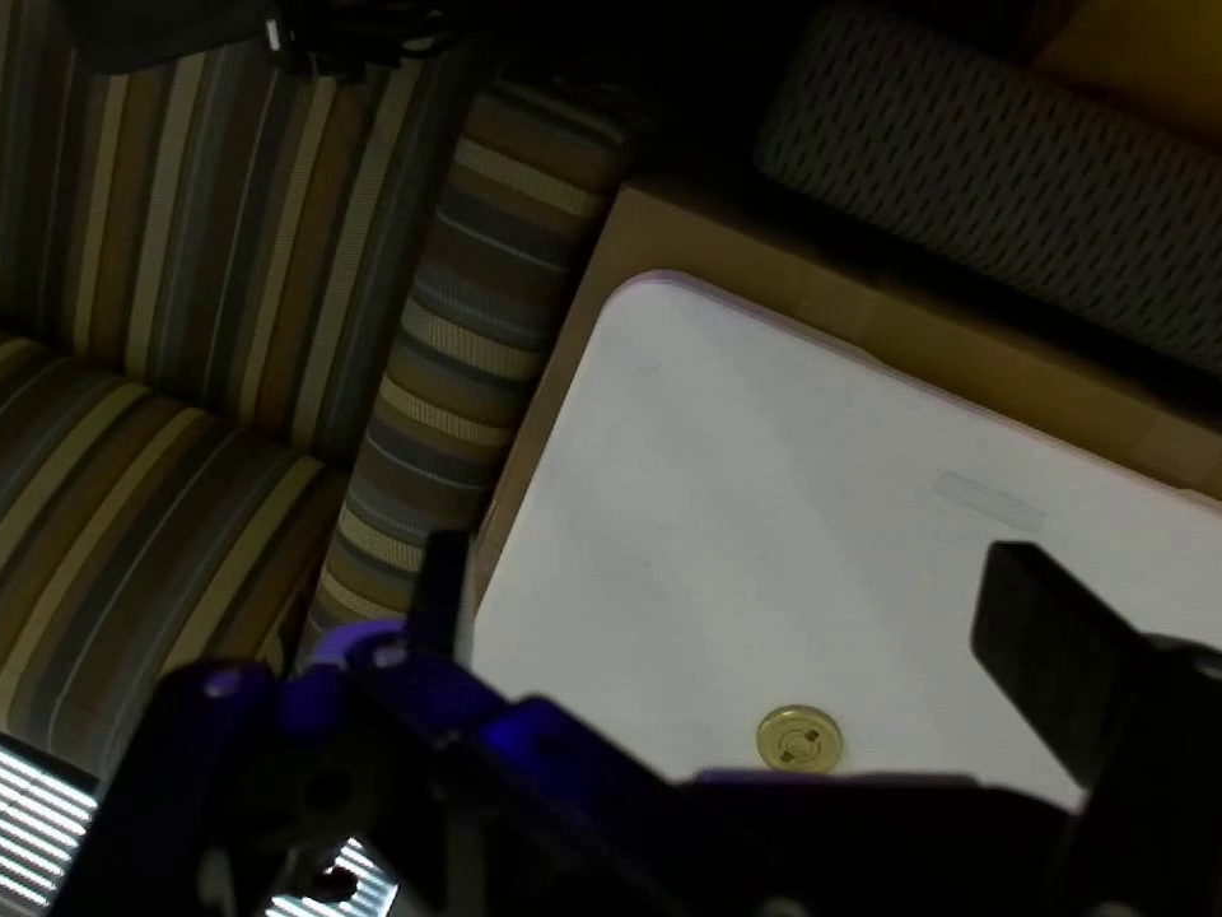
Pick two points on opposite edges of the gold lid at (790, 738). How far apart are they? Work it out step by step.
Physical span ≈ 6.7 cm
Edge pixels: (756, 738), (842, 738)
Apparent span = 842 − 756 = 86 px
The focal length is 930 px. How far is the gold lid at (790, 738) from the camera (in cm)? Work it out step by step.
Distance from the camera = focal length × physical span ÷ apparent span = 930 × 6.7 ÷ 86 = 72.5 cm
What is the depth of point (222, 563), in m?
0.901
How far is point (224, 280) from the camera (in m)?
0.977
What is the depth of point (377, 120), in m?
0.888
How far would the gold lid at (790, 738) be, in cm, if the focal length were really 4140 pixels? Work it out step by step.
Distance from the camera = focal length × physical span ÷ apparent span = 4140 × 6.7 ÷ 86 = 322.5 cm
